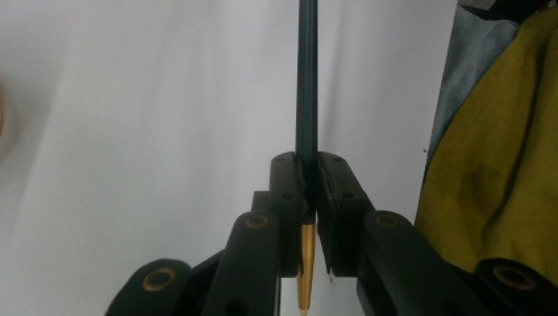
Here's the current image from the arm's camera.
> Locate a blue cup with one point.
No blue cup visible.
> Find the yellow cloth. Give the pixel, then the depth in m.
x=486, y=163, 0.234 m
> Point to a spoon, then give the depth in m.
Not in frame.
